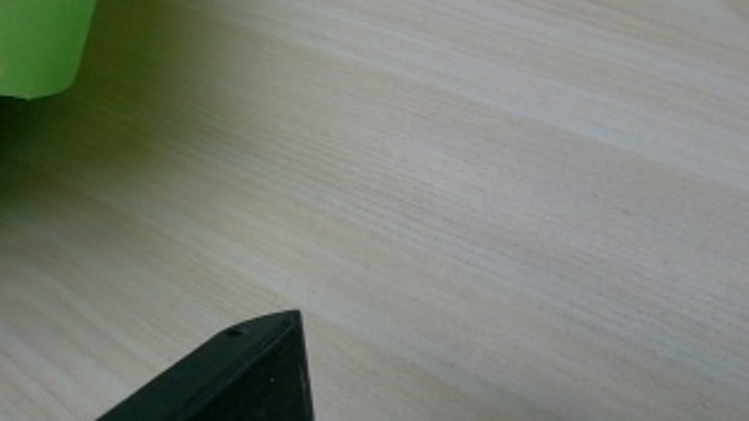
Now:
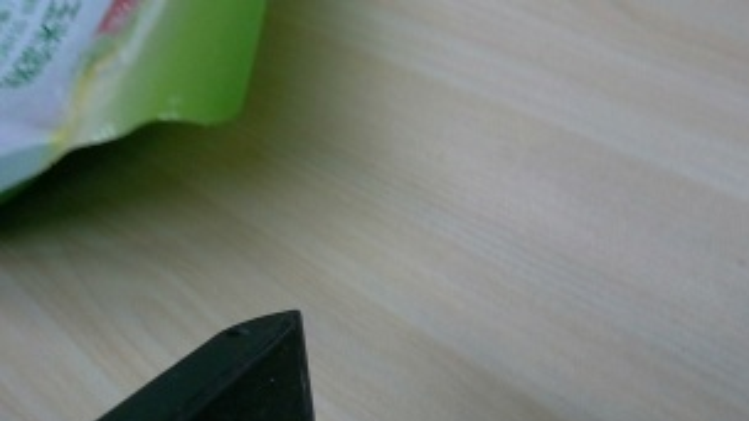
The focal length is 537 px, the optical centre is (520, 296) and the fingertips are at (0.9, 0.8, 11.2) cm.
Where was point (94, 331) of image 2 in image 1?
out of view
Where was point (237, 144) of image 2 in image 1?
[104, 129]
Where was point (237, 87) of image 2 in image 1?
[71, 57]
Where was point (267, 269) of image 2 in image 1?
[150, 262]
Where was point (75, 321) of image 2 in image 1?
out of view
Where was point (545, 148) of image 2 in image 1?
[439, 117]
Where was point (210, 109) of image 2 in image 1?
[38, 81]
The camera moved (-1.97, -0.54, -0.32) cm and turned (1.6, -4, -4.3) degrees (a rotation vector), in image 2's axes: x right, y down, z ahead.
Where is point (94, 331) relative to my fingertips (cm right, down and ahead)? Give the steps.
Same point in image 1: out of view, so can't triangulate
Depth ≈ 18.9 cm
Right of the camera ≈ -15.2 cm
Down from the camera ≈ 1.2 cm
From the fingertips = (right, down, depth) − fingertips = (-15.2, 1.2, 18.9) − (0.9, 0.8, 11.2) = (-16.1, 0.4, 7.7) cm
Between the fingers? no
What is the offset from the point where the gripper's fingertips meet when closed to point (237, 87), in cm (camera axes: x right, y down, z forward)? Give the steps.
Same point in image 1: (71, 57)
Lens distortion: small
With the camera's turn undone = (71, 57) rotated by (-1.6, 4, 4.3) degrees = (153, 57)
Parallax in x = 153 − 237 = -84 px
Pixels from centre = 153 − 520 = -367 px
Depth = (focal length × move right − pixels from centre × move ahead) / parallax = (537 × (-1.97) − (-367) × (-0.32)) / (-84) = (-1057.89 − 117.44) / (-84) = -1175.33 / (-84) = 14.0 cm
Right of the camera = (x − centre x) × depth / focal length = (237 − 520) × 14.0 / 537 = -7.4 cm
Down from the camera = (y − centre y) × depth / focal length = (87 − 296) × 14.0 / 537 = -5.4 cm
From the fingertips = (right, down, depth) − fingertips = (-7.4, -5.4, 14.0) − (0.9, 0.8, 11.2) = (-8.3, -6.2, 2.8) cm
Between the fingers? no
